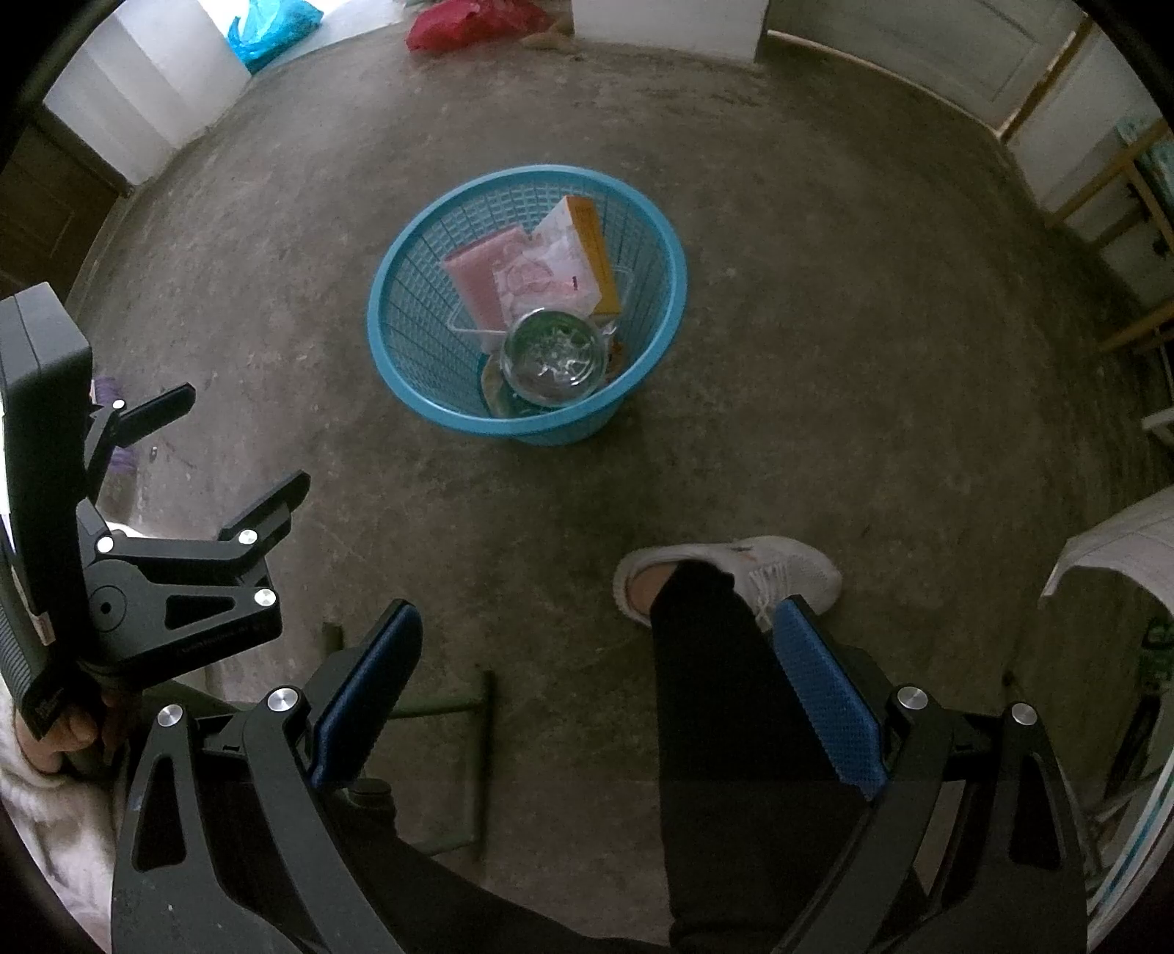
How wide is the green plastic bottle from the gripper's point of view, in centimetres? 7.2 centimetres.
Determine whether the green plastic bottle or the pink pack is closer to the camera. The green plastic bottle.
